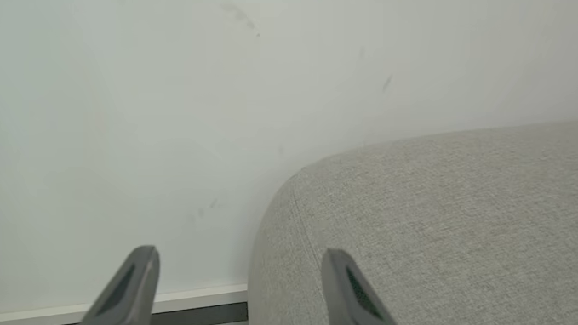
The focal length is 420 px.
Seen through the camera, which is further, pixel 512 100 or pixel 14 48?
pixel 512 100

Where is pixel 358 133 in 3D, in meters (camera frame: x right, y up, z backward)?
(0.081, 0.034, -0.529)

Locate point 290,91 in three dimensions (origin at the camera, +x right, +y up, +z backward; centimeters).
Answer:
(-0.2, 7.8, -48.6)

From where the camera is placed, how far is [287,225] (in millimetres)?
317

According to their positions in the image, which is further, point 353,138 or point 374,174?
point 353,138

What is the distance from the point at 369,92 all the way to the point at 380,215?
263mm

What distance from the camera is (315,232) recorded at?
285mm

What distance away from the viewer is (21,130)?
435 millimetres

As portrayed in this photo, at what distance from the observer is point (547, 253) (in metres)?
0.22

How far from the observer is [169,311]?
0.58 m

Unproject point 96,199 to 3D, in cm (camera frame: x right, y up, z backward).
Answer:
(-24.1, -4.4, -49.1)

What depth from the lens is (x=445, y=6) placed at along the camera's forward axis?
0.48m

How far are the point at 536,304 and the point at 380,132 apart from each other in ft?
1.17

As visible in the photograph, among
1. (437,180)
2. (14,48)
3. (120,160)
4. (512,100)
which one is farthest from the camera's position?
(512,100)

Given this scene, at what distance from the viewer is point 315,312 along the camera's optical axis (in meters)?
0.23

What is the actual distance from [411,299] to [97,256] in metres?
0.46

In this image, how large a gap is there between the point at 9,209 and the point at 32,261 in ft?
0.28

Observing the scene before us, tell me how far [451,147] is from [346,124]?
191mm

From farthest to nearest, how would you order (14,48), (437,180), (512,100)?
(512,100)
(14,48)
(437,180)

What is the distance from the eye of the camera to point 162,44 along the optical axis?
0.43 meters

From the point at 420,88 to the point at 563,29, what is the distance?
0.557 ft

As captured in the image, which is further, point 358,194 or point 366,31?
point 366,31

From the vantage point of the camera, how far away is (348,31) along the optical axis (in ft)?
1.54
